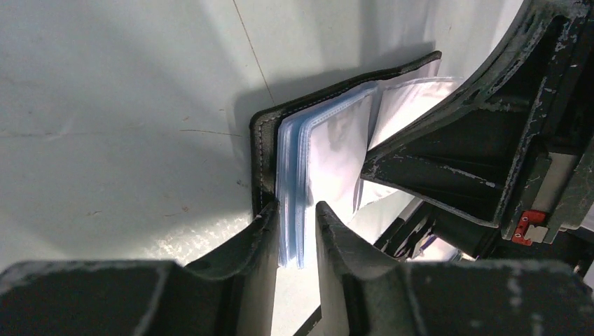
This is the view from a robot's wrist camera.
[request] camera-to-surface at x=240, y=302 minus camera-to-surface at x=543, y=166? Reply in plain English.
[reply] Depth difference is -6.6 centimetres.
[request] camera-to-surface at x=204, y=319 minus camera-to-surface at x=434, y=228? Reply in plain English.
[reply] Depth difference is -32.4 centimetres.
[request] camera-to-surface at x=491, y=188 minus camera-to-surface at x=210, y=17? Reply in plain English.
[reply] Depth difference is 5.4 centimetres.
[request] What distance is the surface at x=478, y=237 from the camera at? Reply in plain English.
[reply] Looks like 33.2 centimetres.
